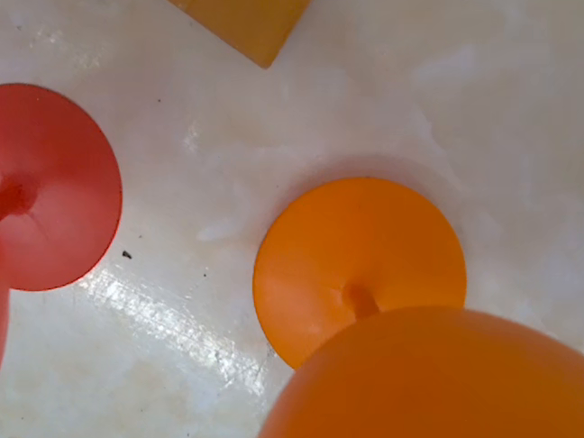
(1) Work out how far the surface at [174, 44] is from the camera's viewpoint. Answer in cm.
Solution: It's 21.1cm away.
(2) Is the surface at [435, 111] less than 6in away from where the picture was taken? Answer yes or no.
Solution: No
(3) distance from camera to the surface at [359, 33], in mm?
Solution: Estimated at 214mm.
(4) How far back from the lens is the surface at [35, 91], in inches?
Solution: Around 8.3in.
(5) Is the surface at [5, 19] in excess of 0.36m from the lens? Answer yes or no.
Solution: No
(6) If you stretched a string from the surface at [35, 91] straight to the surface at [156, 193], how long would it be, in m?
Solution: That's roughly 0.056m.
